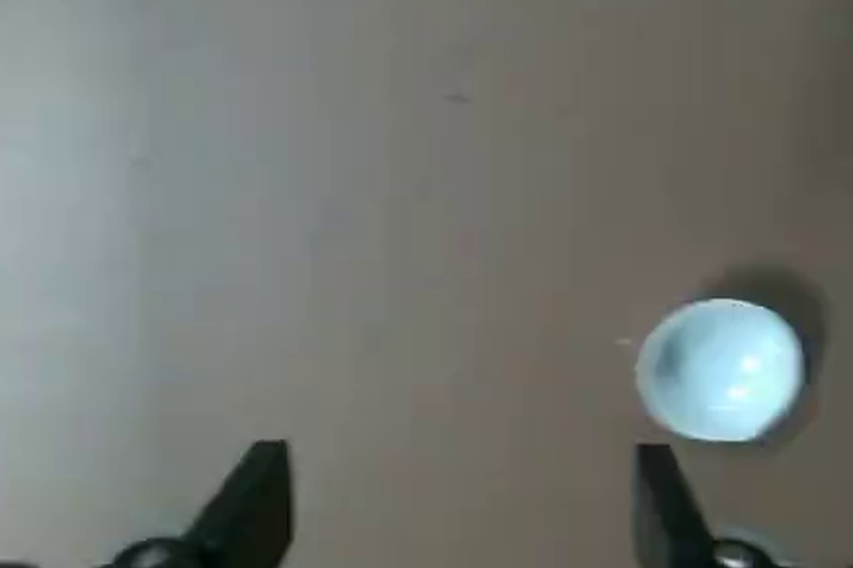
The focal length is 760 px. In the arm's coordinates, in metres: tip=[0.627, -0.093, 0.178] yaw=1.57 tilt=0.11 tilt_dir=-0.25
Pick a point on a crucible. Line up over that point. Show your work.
Crucible: at (719, 369)
Going straight down, the gripper lands at: (500, 238)
Gap right in the image ≈ 0.094 m
Gap up in the image ≈ -0.058 m
Image right, in the arm's axes = (cos(yaw), sin(yaw)) = (cos(1.57), sin(1.57)) = (0.001, 1.000)
Image up, in the arm's axes = (-sin(yaw), cos(yaw)) = (-1.000, 0.001)
Move = gap right × image right + gap up × image up = 0.094 × (0.001, 1.000) + (-0.058) × (-1.000, 0.001) = (0.058, 0.094) m
New position = tip + move = (0.627, -0.093) + (0.058, 0.094) = (0.685, 0.001) m
Distance to move = √(0.058² + 0.094²) = 0.110 m
Lined up to begin with (within 0.02 m)? 0.110 ≥ 0.02, so no
